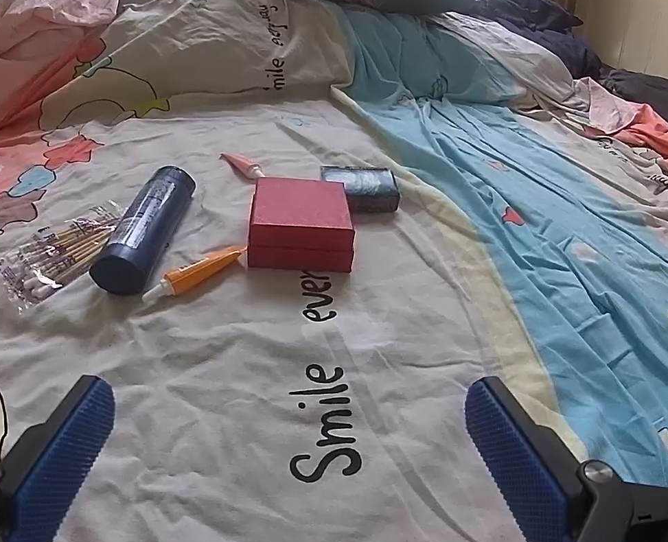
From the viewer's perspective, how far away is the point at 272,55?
0.535 meters

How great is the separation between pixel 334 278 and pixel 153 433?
0.503ft

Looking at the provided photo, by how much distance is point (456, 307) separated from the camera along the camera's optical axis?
26.9cm

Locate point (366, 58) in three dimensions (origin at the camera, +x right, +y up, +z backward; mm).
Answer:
(56, 318, -579)

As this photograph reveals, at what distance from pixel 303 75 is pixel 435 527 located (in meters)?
0.564

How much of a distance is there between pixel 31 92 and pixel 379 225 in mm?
547

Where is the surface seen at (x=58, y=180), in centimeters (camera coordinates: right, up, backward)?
(-28.7, 9.6, -36.7)

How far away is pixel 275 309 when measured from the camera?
0.255m

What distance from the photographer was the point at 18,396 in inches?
7.33

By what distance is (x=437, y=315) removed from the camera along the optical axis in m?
0.264

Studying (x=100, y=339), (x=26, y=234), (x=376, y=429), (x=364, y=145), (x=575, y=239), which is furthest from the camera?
(x=364, y=145)

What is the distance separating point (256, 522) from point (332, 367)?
0.314ft

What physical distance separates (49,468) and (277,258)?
8.60 inches

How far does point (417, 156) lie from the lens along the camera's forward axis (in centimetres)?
41.2

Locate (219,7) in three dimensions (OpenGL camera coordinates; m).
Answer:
(-0.160, 0.389, -0.519)

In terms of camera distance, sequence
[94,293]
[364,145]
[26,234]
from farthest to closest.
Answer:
[364,145]
[26,234]
[94,293]

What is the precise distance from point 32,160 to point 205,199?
264 mm

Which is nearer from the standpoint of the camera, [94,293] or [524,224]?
[94,293]

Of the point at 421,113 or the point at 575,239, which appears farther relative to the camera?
the point at 421,113

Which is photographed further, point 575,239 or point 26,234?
point 575,239

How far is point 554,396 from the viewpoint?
8.45 inches

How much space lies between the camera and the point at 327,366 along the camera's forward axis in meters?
0.230

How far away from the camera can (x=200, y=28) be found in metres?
0.504
